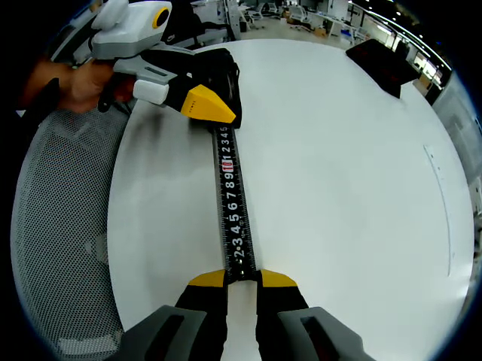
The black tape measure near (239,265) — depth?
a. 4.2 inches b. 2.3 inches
a. 4.2 inches
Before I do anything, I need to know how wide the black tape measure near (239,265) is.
0.8 inches.
